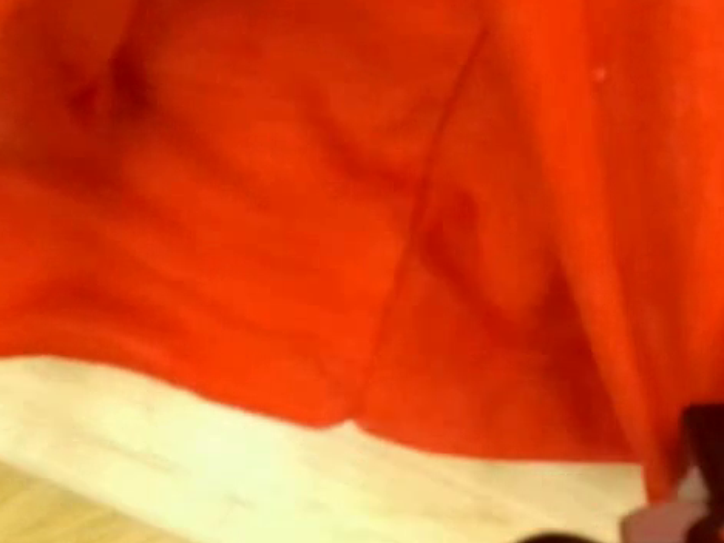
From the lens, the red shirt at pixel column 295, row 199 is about 9.2 inches away.
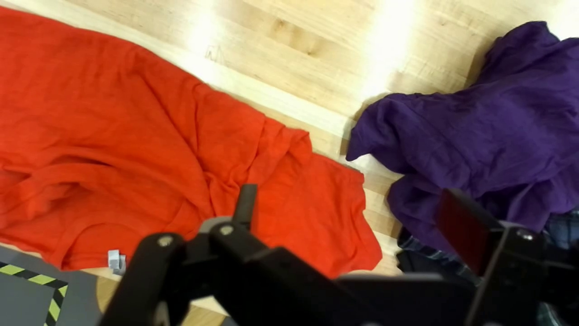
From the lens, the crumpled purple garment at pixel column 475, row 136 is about 14.0 inches away.
